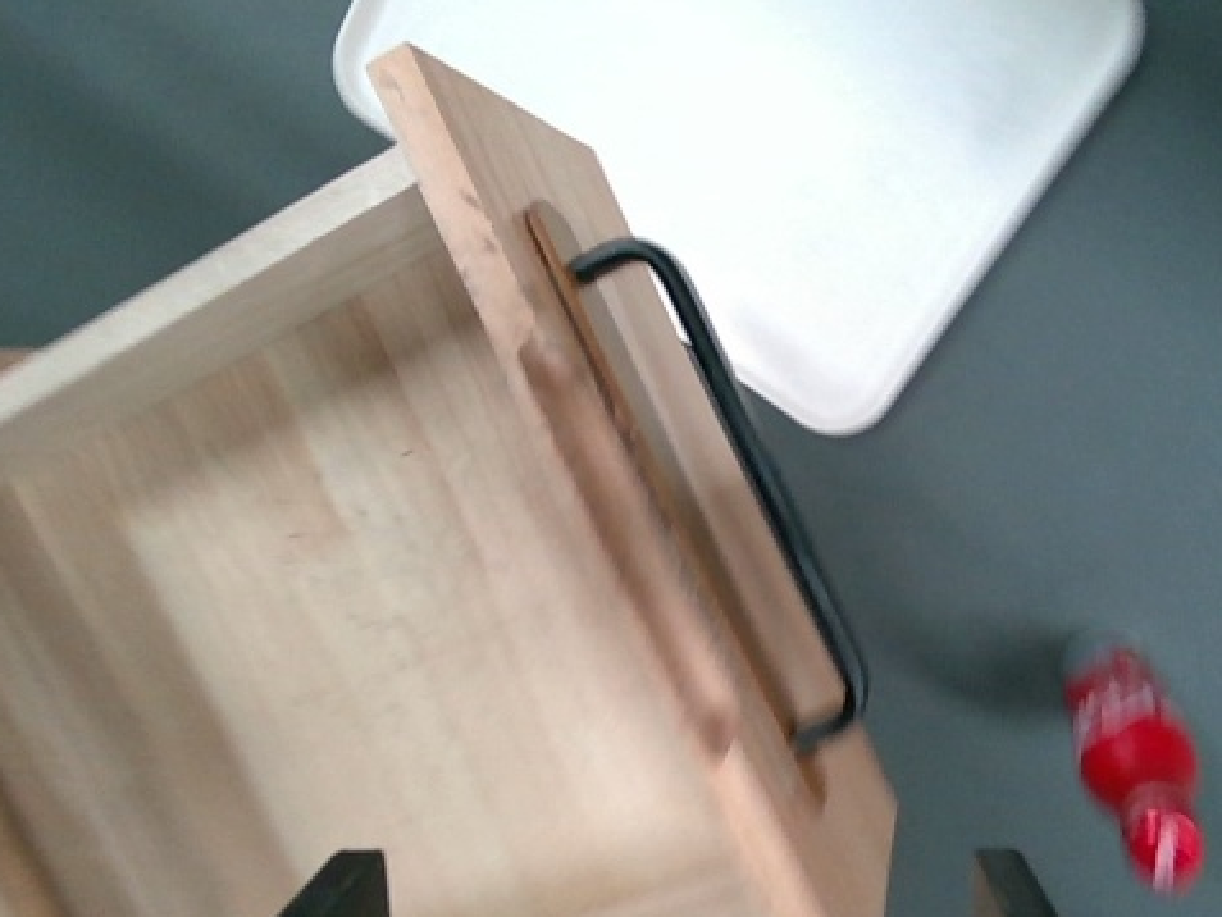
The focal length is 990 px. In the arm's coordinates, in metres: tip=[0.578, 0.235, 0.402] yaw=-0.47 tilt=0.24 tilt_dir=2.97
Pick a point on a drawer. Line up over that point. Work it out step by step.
Drawer: pixel (362, 605)
Where the gripper would land: (756, 713)
Gap right in the image ≈ -0.182 m
Gap up in the image ≈ -0.017 m (measured parallel to the ground, though from here the point appears above the landing spot)
Image right, in the arm's axes = (cos(yaw), sin(yaw)) = (cos(-0.47), sin(-0.47)) = (0.892, -0.453)
Image up, in the arm's axes = (-sin(yaw), cos(yaw)) = (0.453, 0.892)
Move = gap right * image right + gap up * image up = -0.182 * (0.892, -0.453) + (-0.017) * (0.453, 0.892) = (-0.170, 0.067) m
Goal = tip + move = (0.578, 0.235) + (-0.170, 0.067) = (0.408, 0.302) m
Distance to move = sqrt((-0.170)^2 + 0.067^2) = 0.183 m
Lined up before the move (within 0.02 m)? 0.183 >= 0.02, so no
